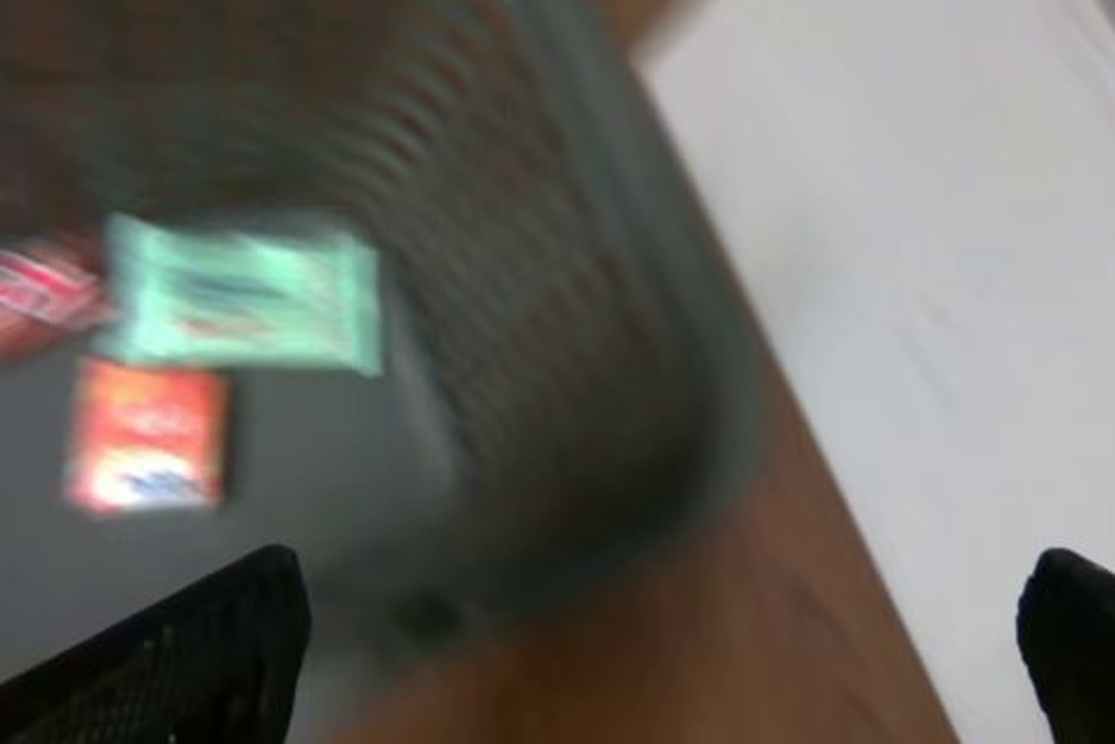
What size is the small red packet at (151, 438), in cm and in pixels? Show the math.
Physical size ~ 7.7 cm
Endpoints: (146, 507), (157, 366)
Size in pixels = sqrt((157 - 146)**2 + (507 - 366)**2) = 141 px
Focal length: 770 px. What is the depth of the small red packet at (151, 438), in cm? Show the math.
Distance = focal length * physical size / size in pixels = 770 * 7.7 / 141 = 42.0 cm
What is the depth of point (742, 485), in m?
0.29
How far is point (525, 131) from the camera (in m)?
0.38
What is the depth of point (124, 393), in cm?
41.2
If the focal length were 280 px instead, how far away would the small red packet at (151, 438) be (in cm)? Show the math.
Distance = focal length * physical size / size in pixels = 280 * 7.7 / 141 = 15.3 cm
